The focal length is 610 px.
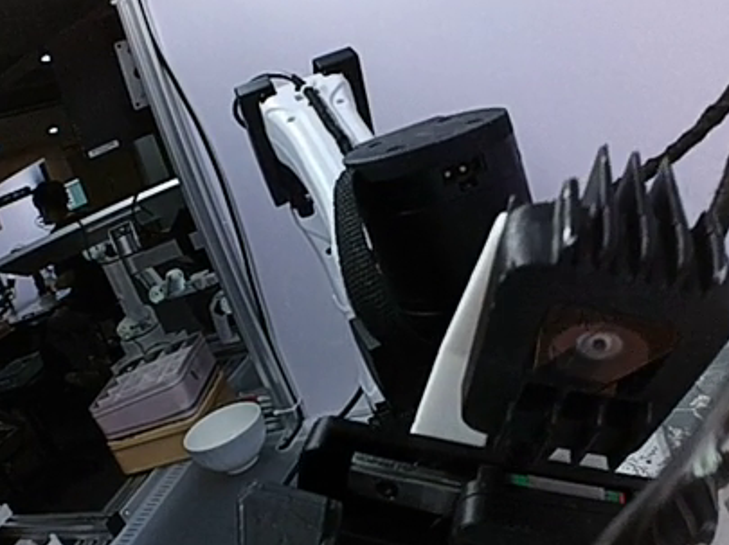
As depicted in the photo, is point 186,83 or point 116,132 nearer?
point 186,83

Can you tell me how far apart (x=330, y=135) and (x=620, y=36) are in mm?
424

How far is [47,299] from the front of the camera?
10.915 feet

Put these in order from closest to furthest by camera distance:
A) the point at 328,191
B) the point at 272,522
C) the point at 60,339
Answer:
1. the point at 272,522
2. the point at 328,191
3. the point at 60,339

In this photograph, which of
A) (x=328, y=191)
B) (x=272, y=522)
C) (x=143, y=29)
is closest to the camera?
(x=272, y=522)

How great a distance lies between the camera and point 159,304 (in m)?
1.15

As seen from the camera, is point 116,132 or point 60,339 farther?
point 60,339

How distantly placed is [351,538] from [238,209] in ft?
2.29

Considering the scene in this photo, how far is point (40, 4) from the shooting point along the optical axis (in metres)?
3.35

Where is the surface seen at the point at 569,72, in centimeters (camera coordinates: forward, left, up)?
(64.2, -22.7, 22.8)

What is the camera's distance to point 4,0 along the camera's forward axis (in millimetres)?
3331

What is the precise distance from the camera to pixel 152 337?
118.5cm

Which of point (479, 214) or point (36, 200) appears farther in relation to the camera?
point (36, 200)

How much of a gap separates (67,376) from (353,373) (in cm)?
312.0

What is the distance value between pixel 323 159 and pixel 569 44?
41.3 cm

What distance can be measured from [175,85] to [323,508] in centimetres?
74.7

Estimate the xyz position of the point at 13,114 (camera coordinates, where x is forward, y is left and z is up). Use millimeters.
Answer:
(3639, 2387, 1106)

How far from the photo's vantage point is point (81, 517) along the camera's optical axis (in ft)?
2.55

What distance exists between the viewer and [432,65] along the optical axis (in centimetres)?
68.1

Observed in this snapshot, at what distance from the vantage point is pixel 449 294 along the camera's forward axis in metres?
0.20

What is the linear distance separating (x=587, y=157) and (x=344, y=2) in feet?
1.10

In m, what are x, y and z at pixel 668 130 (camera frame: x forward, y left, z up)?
(0.632, -0.344, 0.169)

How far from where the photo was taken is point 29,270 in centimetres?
94.7
